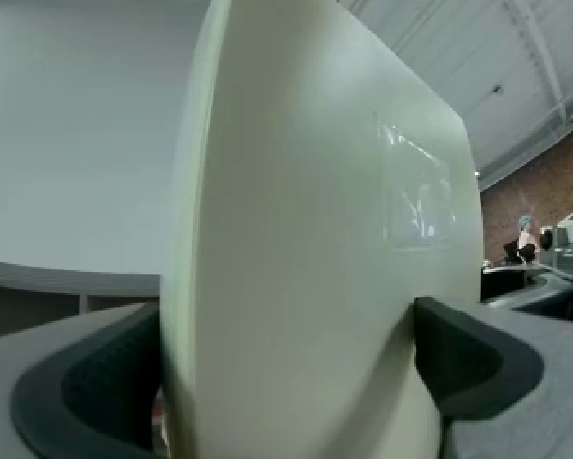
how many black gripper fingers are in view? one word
two
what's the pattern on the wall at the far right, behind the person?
reddish-brown brickwork
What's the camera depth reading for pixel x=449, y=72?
Relative to the camera, pixel x=449, y=72 sits at a depth of 73.0 inches.
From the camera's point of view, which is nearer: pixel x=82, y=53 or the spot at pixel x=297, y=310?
Of the spot at pixel x=297, y=310 and pixel x=82, y=53, the one nearer the lens is the spot at pixel x=297, y=310.
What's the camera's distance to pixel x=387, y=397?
From the lens, pixel x=387, y=397 is about 4.7 inches away.
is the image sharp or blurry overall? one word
blurry
